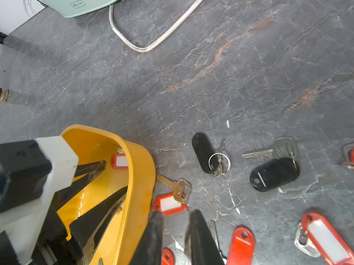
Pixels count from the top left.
Measured sideways from the fingers, the position of the keys at pixel <274, 173> is 100 mm to the right.
The sideways correction needed to align the end effector with the brass-looking key at pixel <179, 190> is 3 mm to the right.
The distance from the camera to the keys at pixel <274, 173> comes out to 192 mm.
